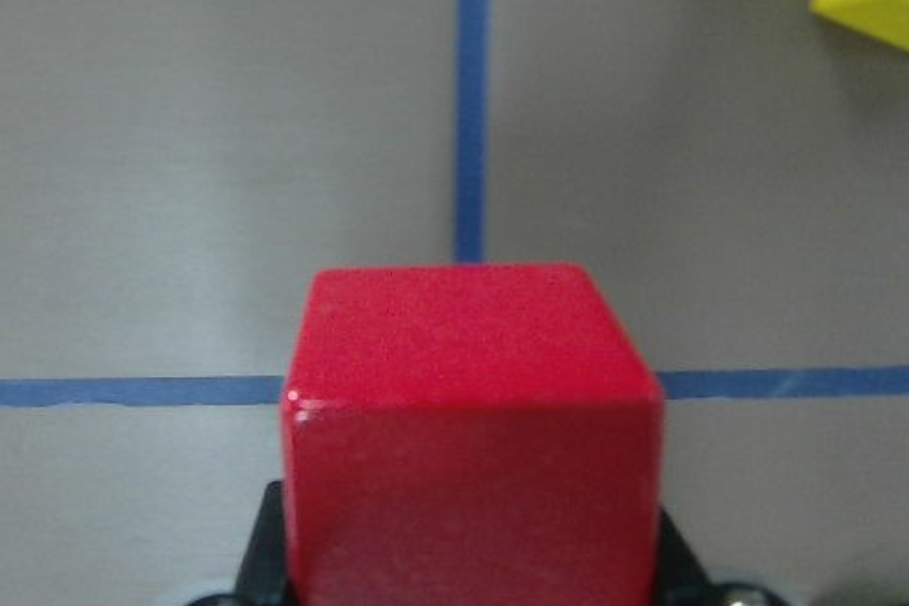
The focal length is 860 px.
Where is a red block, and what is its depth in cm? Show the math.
Location: (474, 408)
Edges: (285, 461), (658, 461)
Span in the image = 658 - 285 = 373 px
Physical span ~ 5.1 cm
Distance = focal length * physical span / span in the image = 860 * 5.1 / 373 = 11.8 cm
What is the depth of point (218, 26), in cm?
28.3
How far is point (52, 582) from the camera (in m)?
0.317
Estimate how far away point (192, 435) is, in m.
0.305
